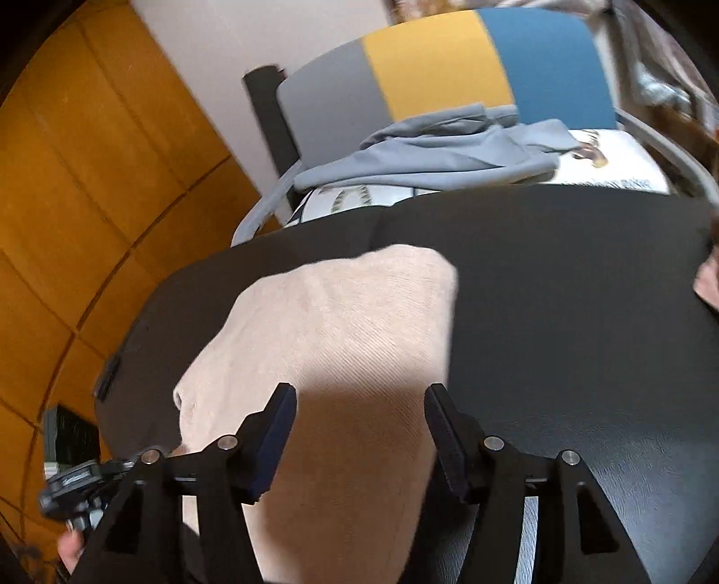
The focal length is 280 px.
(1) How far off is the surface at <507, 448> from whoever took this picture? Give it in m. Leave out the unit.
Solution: 0.067
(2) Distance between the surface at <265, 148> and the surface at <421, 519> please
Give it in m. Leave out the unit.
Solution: 1.524
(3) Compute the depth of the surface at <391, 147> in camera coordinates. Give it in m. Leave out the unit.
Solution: 0.639
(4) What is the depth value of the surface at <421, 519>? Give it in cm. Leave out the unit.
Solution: 13.9
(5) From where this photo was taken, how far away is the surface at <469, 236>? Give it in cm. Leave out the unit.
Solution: 28.2
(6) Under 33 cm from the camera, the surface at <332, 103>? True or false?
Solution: false
